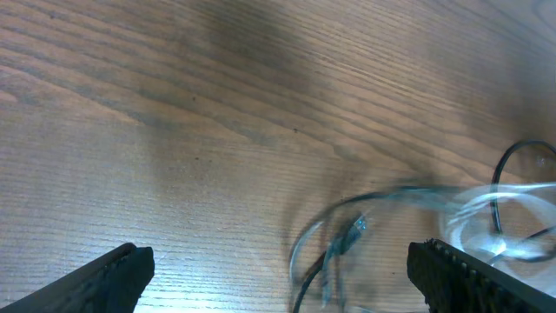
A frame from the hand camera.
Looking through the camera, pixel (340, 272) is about 26 cm away.
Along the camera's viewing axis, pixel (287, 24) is 26 cm out.
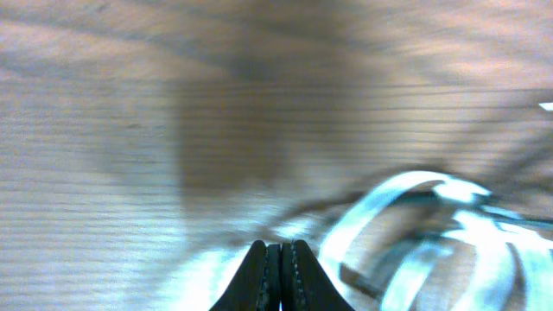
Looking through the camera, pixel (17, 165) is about 11 cm away.
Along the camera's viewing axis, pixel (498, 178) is 14 cm out.
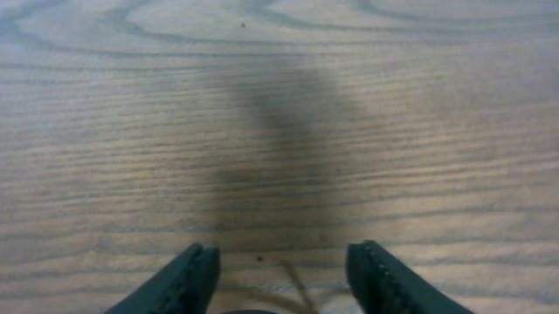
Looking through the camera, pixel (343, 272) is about 16 cm away.
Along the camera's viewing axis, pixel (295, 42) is 23 cm out.
